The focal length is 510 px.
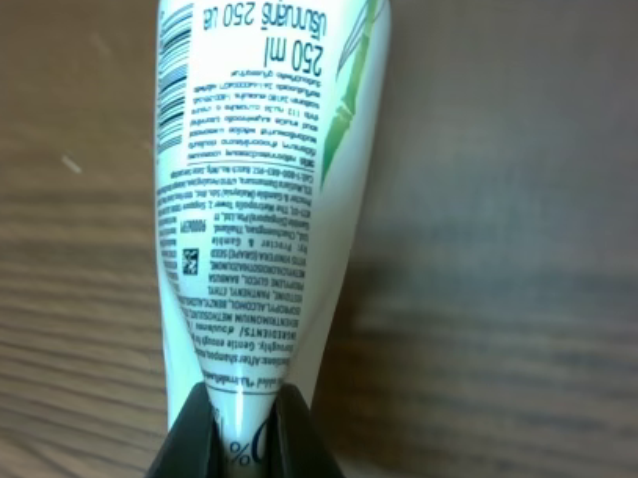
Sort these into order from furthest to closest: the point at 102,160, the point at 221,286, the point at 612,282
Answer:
the point at 102,160, the point at 612,282, the point at 221,286

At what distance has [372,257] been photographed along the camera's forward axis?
0.601 feet

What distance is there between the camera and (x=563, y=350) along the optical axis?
173mm

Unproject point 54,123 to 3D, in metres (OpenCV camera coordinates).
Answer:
(-0.116, -0.051, 0.207)

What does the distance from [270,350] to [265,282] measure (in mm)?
11

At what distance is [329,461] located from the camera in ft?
0.22

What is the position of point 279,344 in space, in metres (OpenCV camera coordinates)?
(-0.007, 0.017, 0.085)

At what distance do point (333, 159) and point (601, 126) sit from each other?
5.00 inches

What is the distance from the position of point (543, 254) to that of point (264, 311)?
4.84 inches

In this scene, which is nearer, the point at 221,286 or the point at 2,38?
the point at 221,286

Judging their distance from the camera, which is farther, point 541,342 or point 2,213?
point 2,213

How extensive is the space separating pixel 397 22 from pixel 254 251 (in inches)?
5.52

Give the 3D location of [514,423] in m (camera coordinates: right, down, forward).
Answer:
(0.061, 0.059, 0.172)

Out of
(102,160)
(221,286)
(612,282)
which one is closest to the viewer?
(221,286)

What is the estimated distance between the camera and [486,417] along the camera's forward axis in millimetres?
173

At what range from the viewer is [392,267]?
0.597ft

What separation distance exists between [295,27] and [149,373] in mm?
148

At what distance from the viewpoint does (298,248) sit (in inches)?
3.43

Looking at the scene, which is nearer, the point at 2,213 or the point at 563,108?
the point at 563,108

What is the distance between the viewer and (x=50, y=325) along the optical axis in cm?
19.7

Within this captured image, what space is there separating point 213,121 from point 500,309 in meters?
0.13

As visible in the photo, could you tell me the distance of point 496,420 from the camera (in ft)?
0.57

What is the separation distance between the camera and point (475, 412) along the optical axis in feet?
0.57
